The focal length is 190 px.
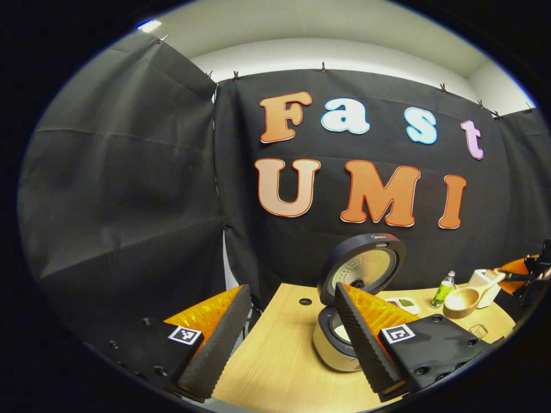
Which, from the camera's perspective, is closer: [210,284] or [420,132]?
[420,132]

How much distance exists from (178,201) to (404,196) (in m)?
1.006

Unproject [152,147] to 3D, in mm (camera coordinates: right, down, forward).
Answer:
(-472, -253, 553)

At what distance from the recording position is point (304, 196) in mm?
862

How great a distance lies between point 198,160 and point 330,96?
0.779 metres

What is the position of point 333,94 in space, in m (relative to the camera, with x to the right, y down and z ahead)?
(0.288, -0.666, 0.751)

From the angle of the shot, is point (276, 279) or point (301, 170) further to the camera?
point (276, 279)

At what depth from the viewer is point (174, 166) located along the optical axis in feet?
2.240

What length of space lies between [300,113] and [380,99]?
0.438 meters

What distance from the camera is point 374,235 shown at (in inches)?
14.41

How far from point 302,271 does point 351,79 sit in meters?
1.248

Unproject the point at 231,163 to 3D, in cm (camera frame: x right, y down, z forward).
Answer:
(-25.2, -27.4, 99.5)

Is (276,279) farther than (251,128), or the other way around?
(276,279)

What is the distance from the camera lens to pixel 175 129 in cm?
67.0

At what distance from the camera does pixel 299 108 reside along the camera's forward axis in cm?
81.8

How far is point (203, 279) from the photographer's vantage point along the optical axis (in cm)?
84.4

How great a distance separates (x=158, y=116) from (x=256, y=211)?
29.68 inches

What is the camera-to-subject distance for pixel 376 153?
72.0 centimetres

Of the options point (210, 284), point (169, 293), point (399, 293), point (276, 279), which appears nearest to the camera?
point (169, 293)

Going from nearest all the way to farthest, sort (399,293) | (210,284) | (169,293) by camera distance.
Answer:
(169,293) < (399,293) < (210,284)

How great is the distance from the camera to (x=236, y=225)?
1.059 m

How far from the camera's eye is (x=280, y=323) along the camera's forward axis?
1.811ft

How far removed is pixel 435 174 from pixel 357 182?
16.80 inches
